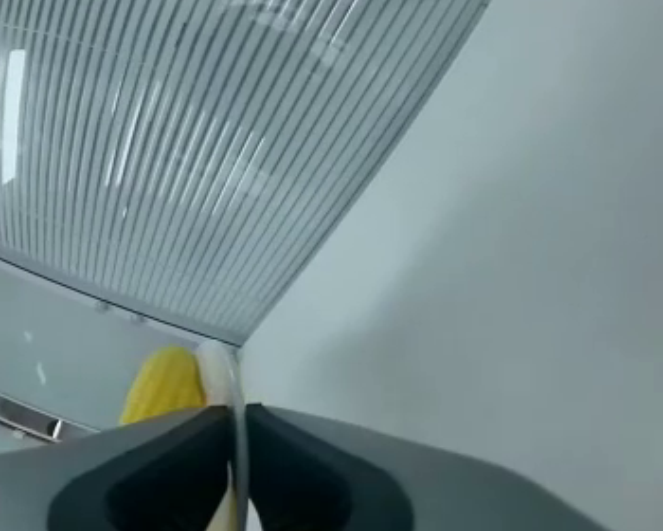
Query: Need depth of the spot at pixel 247,475 from the camera. (in inches)
Result: Approx. 3.6 in
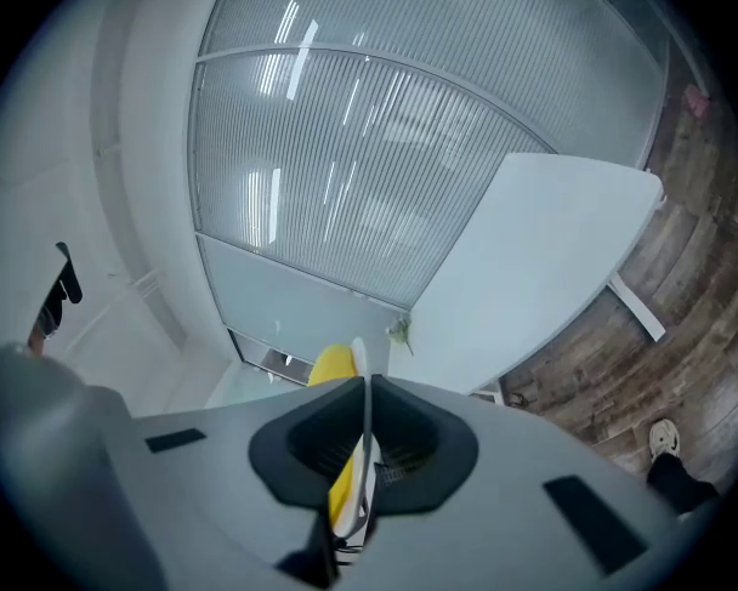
Query: Need depth of the spot at pixel 481,219 from the camera. (in inches)
Result: Approx. 24.9 in
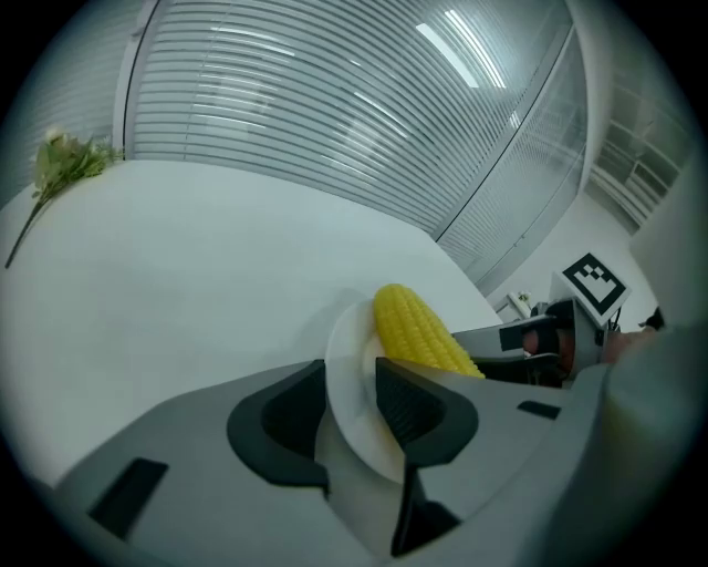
Query: Need depth of the spot at pixel 284,331 from the camera. (in inches)
Result: Approx. 4.6 in
